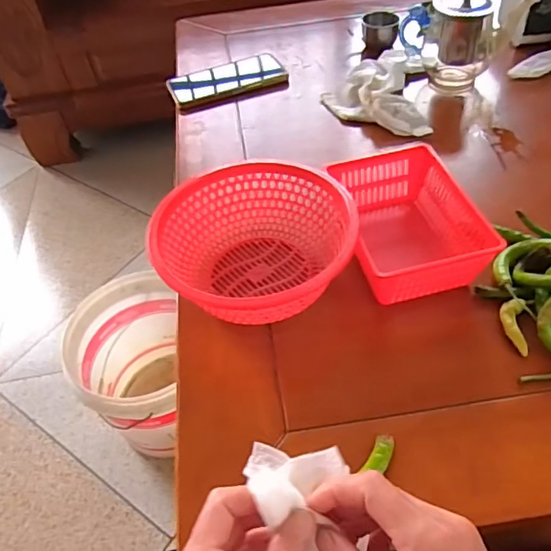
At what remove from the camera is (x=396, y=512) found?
0.854 feet

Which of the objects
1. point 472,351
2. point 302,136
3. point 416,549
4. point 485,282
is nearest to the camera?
point 416,549

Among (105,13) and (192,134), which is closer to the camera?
(192,134)

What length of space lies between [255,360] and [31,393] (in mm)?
831

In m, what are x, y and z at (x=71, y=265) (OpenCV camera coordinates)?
(-0.515, -0.026, 1.312)

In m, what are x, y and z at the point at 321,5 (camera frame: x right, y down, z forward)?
(0.085, -0.503, 0.970)

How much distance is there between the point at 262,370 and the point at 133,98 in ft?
4.565

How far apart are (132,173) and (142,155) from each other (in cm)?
11.6

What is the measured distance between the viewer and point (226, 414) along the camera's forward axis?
415 millimetres

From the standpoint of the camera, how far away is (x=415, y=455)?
378mm

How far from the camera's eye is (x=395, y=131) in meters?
0.639

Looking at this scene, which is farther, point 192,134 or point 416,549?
point 192,134

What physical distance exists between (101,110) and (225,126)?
1.059m

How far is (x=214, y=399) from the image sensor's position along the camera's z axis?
42.5 centimetres

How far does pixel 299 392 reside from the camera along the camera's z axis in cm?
42.5

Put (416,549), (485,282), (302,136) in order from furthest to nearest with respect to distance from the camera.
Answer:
(302,136)
(485,282)
(416,549)

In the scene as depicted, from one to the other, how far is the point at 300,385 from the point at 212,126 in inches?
16.25

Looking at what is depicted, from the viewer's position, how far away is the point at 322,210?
19.77 inches

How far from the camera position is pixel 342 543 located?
271 millimetres

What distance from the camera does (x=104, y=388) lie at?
0.987 meters

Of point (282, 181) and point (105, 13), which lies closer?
point (282, 181)

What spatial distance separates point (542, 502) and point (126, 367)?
84.6 centimetres

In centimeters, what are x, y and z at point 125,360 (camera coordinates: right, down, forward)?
(-29.7, 16.8, 103.1)
